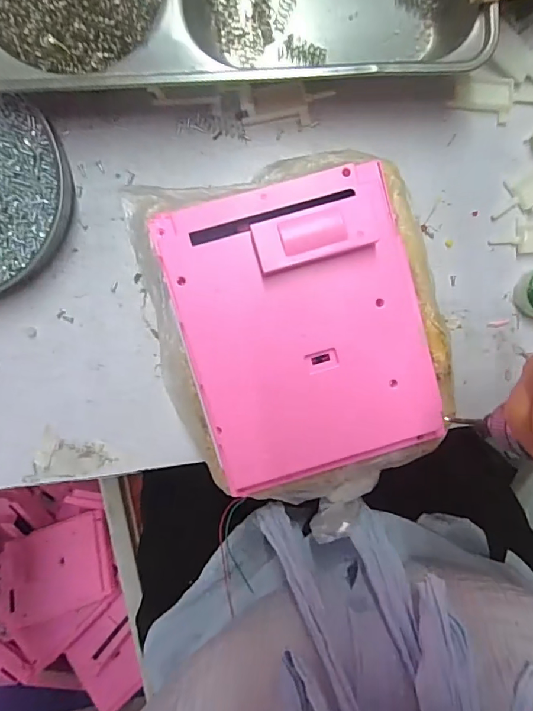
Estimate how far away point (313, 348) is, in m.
0.229
